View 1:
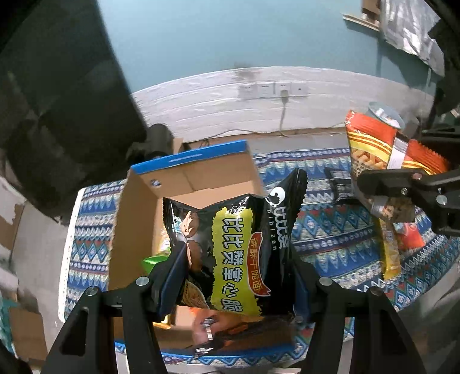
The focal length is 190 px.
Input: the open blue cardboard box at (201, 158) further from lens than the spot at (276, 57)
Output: No.
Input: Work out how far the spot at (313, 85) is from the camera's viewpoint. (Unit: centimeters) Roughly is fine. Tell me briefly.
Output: About 76 cm.
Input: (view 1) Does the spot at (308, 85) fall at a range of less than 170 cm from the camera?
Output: Yes.
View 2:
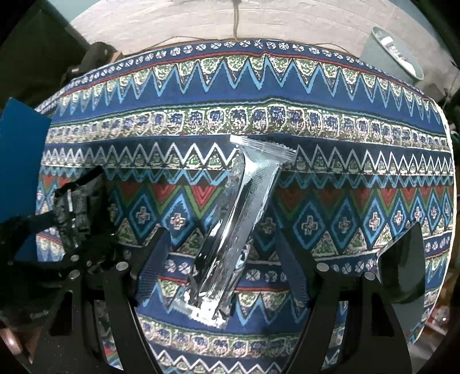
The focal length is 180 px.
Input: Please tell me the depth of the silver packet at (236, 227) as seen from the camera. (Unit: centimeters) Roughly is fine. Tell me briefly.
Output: About 11 cm.
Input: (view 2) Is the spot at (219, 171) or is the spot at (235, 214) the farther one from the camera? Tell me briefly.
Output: The spot at (219, 171).
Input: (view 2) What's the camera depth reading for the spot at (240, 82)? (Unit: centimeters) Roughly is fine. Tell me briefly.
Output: Looks like 14 cm.
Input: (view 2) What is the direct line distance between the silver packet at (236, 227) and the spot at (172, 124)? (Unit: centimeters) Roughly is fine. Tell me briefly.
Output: About 10 cm apart.
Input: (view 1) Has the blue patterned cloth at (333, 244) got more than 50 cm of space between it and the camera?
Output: No.
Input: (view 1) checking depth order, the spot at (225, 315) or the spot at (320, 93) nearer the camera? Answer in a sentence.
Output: It's the spot at (225, 315).
